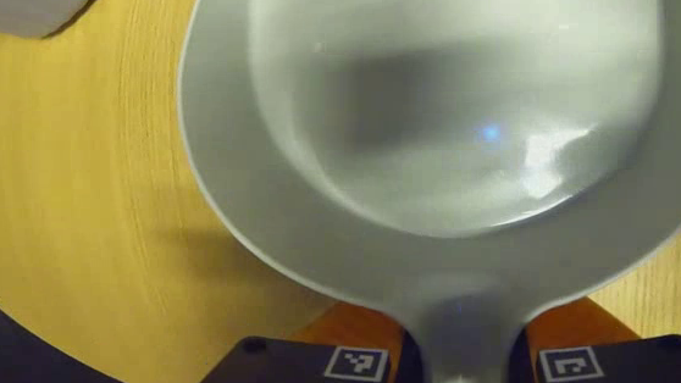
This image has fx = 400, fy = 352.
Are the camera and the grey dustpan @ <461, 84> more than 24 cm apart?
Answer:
no
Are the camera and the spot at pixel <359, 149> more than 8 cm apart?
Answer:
yes
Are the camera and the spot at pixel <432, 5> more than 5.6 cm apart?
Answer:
yes
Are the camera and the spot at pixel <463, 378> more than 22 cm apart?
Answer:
no
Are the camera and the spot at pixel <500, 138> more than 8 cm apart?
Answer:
yes
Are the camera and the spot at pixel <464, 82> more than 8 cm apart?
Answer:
yes
